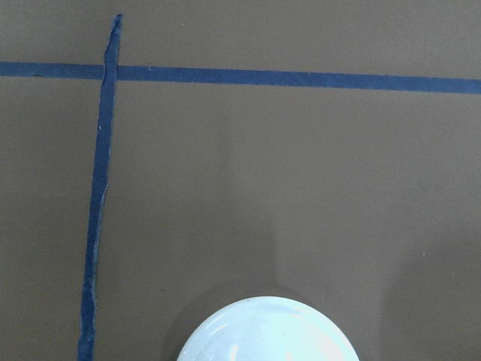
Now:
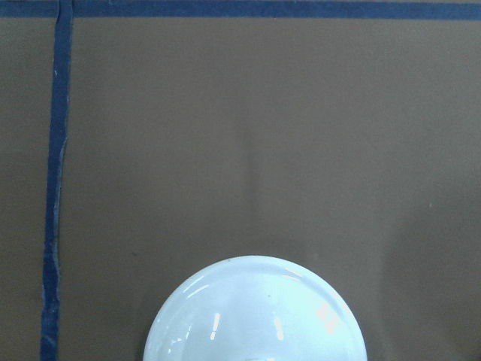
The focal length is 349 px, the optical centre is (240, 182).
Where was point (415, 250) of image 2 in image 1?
[410, 294]
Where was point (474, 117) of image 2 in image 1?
[463, 177]
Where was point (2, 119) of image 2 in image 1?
[51, 166]
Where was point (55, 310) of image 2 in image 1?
[91, 339]
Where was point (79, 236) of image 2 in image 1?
[114, 272]
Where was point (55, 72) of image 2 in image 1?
[99, 127]
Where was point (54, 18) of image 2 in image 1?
[100, 80]
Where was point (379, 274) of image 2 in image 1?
[378, 315]
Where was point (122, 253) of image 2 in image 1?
[152, 288]
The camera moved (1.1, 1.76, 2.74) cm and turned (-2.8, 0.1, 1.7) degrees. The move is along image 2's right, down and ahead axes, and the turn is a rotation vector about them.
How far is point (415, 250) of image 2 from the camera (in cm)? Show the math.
Match in image 1: (410, 294)
Lens distortion: small
Corrected for the turn = (410, 294) rotated by (2.8, -0.1, -1.7) degrees = (410, 270)
Disparity in y = 270 − 250 = 20 px
Pixels from centre = 270 − 182 = 88 px
Depth = (focal length × move down − pixels from centre × move ahead) / disparity = (349 × 1.76 − 88 × 2.74) / 20 = (614.24 − 241.12) / 20 = 373.12 / 20 = 18.7 cm
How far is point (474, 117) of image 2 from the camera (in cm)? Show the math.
Match in image 1: (463, 177)
Lens distortion: small
Corrected for the turn = (463, 177) rotated by (2.8, -0.1, -1.7) degrees = (462, 153)
Disparity in y = 153 − 117 = 36 px
Pixels from centre = 153 − 182 = -29 px
Depth = (focal length × move down − pixels from centre × move ahead) / disparity = (349 × 1.76 − (-29) × 2.74) / 36 = (614.24 − (-79.46)) / 36 = 693.7 / 36 = 19.3 cm
